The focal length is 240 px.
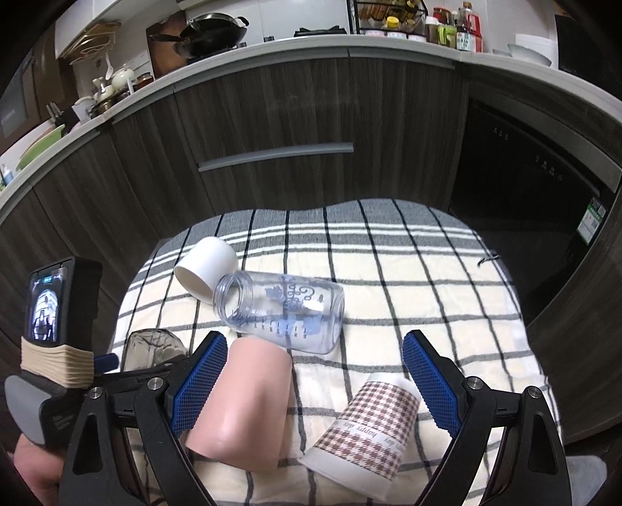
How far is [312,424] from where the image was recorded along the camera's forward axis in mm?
188

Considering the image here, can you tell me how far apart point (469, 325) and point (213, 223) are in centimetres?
44.1

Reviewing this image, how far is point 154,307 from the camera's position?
0.291m

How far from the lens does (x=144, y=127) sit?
0.639 m

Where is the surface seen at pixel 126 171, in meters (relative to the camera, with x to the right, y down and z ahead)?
(-0.862, -0.438, 0.771)

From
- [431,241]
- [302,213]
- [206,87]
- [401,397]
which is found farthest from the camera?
[206,87]

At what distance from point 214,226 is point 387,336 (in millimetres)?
344

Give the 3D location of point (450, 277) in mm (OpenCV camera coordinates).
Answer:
(179, 13, 282)

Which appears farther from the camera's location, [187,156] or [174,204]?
[174,204]

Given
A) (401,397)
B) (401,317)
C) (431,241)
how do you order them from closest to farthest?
(401,397) → (401,317) → (431,241)

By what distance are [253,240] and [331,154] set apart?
0.579 m

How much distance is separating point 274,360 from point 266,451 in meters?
0.076

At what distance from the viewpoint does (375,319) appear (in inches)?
10.12

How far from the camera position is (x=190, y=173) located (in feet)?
2.717

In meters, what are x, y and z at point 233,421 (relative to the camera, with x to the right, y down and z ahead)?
(-0.057, 0.108, 0.136)

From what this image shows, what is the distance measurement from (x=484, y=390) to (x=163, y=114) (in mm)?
1038

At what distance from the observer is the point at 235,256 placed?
293 mm

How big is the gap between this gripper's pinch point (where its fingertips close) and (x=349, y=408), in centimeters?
8.1

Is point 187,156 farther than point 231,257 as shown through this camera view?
Yes

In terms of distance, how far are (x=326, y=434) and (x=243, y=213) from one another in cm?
38.3

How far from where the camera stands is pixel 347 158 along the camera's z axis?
0.801m

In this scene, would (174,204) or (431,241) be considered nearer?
(431,241)

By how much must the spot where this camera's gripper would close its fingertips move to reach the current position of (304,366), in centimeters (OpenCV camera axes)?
(-1.2, 6.2, 9.8)

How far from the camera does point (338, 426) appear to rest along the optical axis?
0.145 meters

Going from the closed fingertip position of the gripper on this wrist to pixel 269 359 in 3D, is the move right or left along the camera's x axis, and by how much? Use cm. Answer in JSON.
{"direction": "left", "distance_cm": 3.9}

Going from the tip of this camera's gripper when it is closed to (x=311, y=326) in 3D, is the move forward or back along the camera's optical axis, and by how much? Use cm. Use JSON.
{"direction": "forward", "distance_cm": 7.2}

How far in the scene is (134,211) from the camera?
0.870 meters
